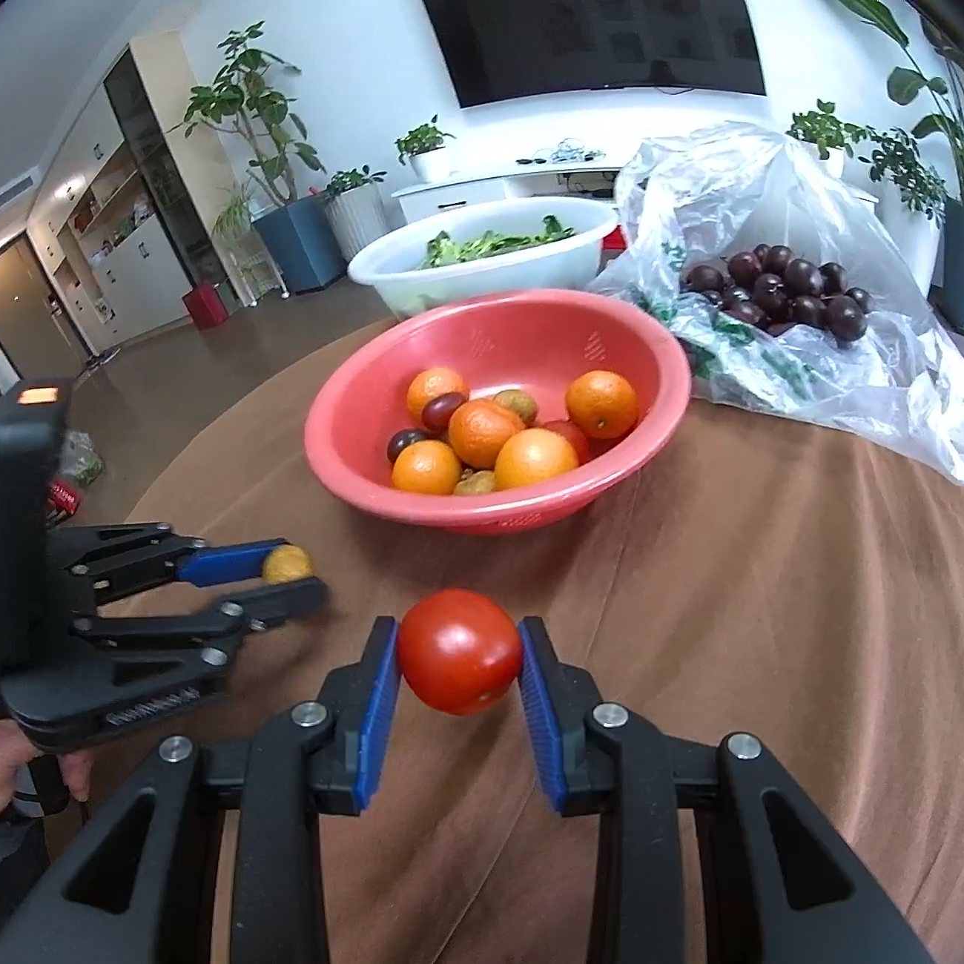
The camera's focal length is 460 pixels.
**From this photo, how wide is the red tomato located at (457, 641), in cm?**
Maybe 3.2 cm.

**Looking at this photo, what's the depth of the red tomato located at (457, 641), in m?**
Depth: 0.105 m.

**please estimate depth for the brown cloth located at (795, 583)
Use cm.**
I'd say 15.7 cm.

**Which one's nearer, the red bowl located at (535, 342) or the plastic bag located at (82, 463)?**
The red bowl is closest.

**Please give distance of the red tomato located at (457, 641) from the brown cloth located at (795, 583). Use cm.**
Around 15.6 cm.

